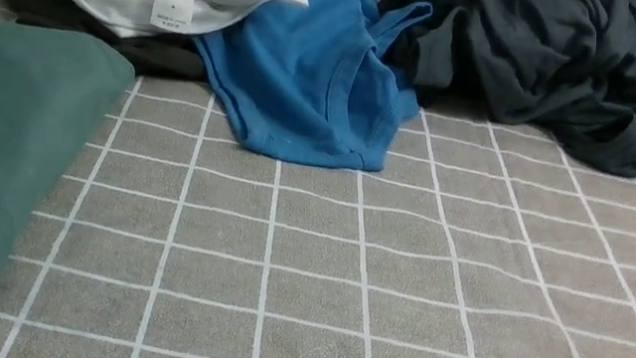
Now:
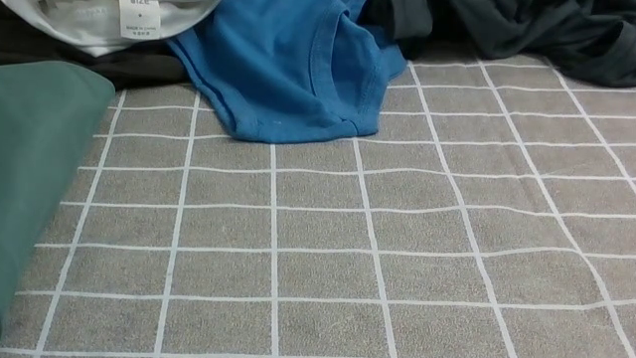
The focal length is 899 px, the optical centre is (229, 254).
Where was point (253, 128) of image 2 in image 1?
[263, 141]
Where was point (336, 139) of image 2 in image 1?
[341, 168]
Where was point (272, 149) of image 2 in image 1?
[278, 165]
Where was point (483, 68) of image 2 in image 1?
[491, 129]
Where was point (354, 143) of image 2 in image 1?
[358, 176]
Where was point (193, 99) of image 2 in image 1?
[207, 100]
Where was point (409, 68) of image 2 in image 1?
[421, 114]
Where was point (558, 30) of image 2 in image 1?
[569, 109]
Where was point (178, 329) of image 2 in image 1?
[162, 324]
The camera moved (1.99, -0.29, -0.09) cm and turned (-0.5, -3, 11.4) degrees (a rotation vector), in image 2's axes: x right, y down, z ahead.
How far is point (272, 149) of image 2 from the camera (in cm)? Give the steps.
Same point in image 1: (278, 165)
Lens distortion: small
Without the rotation = (278, 165) rotated by (0.5, 3, -11.4) degrees = (306, 144)
Disparity in x = 306 − 272 = 34 px
Pixels from centre = 306 − 229 = 77 px
Depth = (focal length × move right − pixels from centre × move ahead) / disparity = (899 × 1.99 − 77 × (-0.09)) / 34 = (1789.01 − (-6.93)) / 34 = 1795.94 / 34 = 52.8 cm
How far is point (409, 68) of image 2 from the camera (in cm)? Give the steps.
Same point in image 1: (421, 114)
Lens distortion: small
Without the rotation = (421, 114) rotated by (0.5, 3, -11.4) degrees = (438, 64)
Disparity in x = 438 − 409 = 29 px
Pixels from centre = 438 − 229 = 209 px
Depth = (focal length × move right − pixels from centre × move ahead) / disparity = (899 × 1.99 − 209 × (-0.09)) / 29 = (1789.01 − (-18.81)) / 29 = 1807.82 / 29 = 62.3 cm
